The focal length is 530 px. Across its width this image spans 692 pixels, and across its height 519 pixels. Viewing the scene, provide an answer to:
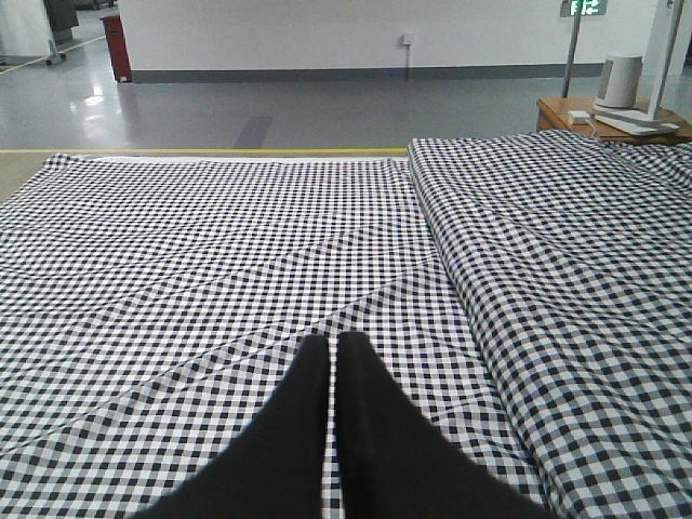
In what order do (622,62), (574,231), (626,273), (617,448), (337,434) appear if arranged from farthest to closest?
1. (622,62)
2. (574,231)
3. (626,273)
4. (617,448)
5. (337,434)

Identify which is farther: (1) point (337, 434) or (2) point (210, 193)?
(2) point (210, 193)

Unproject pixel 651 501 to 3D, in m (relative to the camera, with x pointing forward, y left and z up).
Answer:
(0.482, -0.283, -0.235)

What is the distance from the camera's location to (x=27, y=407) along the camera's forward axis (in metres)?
0.715

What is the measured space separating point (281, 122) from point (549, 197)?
2.882 metres

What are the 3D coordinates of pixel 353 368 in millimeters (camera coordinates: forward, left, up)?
(98, -3, -24)

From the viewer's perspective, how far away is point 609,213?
98.7cm

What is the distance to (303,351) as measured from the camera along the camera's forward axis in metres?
0.106

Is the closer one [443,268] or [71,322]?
[71,322]

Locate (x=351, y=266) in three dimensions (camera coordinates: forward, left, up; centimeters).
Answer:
(100.7, -3.0, -5.2)

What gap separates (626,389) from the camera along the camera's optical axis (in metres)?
0.602

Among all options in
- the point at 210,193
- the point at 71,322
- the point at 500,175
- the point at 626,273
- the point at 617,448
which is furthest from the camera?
the point at 210,193

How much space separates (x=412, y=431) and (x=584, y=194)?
1104 mm

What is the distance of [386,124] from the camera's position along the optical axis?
11.898 ft

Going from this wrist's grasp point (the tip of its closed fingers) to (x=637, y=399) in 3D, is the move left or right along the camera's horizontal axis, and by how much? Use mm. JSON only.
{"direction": "right", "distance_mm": 329}

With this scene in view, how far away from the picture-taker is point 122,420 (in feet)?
2.251

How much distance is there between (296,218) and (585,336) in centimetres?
67.7

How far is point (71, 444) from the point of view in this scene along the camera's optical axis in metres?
0.653

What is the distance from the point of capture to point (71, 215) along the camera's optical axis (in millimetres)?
1248

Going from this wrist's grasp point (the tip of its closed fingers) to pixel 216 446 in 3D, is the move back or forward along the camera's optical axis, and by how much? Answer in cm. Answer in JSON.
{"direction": "forward", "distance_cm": 52.9}

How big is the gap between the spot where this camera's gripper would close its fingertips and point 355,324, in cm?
74.2

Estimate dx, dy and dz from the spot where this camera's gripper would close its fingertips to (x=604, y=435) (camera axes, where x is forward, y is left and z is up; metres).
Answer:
(0.425, -0.271, -0.168)

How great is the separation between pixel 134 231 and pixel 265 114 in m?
2.898

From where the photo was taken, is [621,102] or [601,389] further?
[621,102]

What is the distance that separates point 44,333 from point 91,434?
265 millimetres

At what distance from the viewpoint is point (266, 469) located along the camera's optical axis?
0.068 meters

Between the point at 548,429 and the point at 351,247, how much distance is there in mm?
562
